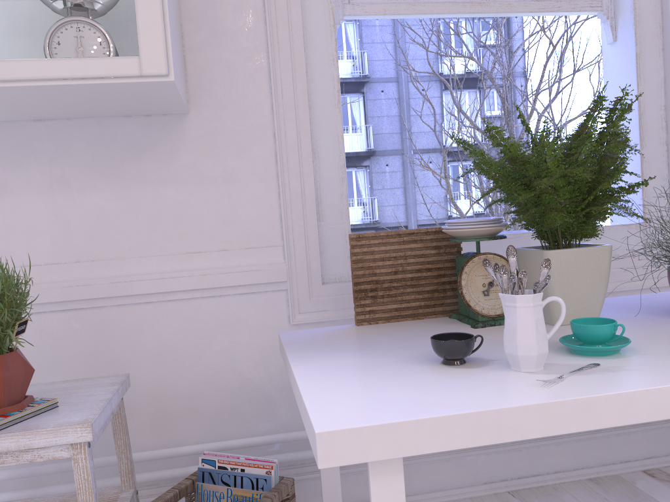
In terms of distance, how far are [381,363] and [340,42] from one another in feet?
14.8

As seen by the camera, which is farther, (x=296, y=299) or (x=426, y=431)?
(x=296, y=299)

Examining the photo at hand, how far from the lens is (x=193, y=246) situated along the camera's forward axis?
1.71 metres

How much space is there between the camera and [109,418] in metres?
1.34

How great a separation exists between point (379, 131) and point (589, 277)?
407 centimetres

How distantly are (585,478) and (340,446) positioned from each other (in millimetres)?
1442

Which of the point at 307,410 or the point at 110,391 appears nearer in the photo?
the point at 307,410

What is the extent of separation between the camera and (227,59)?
1.71m

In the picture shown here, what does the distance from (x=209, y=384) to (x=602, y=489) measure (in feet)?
4.11

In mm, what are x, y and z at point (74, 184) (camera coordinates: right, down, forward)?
(-742, -189, 1651)

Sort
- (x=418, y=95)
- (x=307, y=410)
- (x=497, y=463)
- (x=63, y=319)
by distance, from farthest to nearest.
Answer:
(x=418, y=95), (x=497, y=463), (x=63, y=319), (x=307, y=410)

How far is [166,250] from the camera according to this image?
1.70 m

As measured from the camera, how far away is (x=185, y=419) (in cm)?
173

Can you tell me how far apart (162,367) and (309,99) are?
3.03 feet

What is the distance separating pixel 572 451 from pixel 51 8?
196cm

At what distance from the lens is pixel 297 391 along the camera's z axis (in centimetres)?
101

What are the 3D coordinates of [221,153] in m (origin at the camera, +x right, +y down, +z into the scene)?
(-0.34, -0.29, 1.71)

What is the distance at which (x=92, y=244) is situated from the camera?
167cm

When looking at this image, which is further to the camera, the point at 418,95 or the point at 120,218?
the point at 418,95

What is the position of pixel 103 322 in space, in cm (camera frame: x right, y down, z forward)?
(-67, 21, 168)

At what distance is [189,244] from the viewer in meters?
1.71

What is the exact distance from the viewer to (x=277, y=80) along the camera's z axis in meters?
1.72

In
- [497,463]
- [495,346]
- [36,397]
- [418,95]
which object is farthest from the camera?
[418,95]
